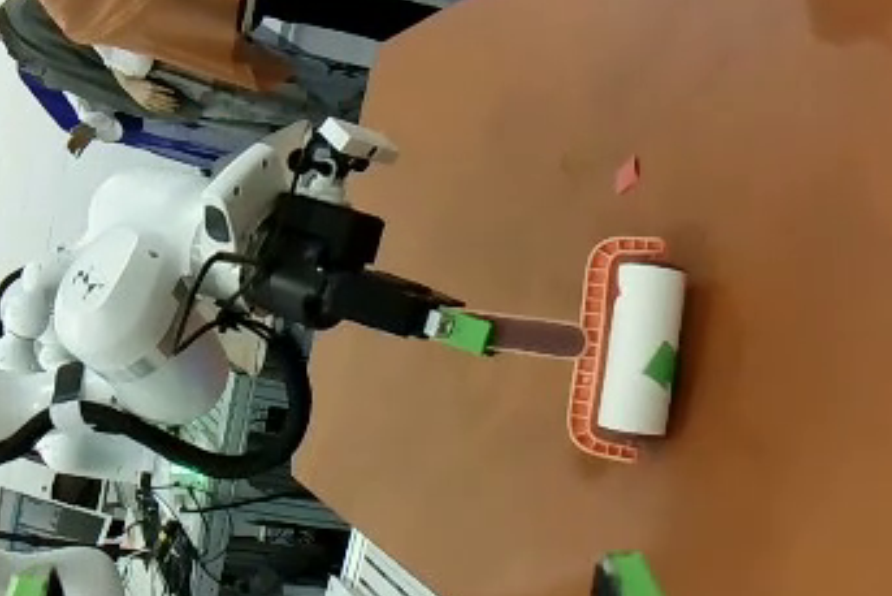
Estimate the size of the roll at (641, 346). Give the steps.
Physical size ≈ 10.4 cm
Opposite edges: (629, 433), (653, 266)
Size in pixels = √((653 − 629)² + (433 − 266)²) = 169 px
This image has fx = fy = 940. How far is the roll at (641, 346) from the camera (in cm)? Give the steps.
Distance from the camera = focal length × physical size / size in pixels = 940 × 10.4 / 169 = 57.8 cm
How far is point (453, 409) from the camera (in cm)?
91.5
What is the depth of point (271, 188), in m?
0.653
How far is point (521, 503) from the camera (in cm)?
74.7
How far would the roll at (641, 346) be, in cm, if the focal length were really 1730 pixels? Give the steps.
Distance from the camera = focal length × physical size / size in pixels = 1730 × 10.4 / 169 = 106.5 cm
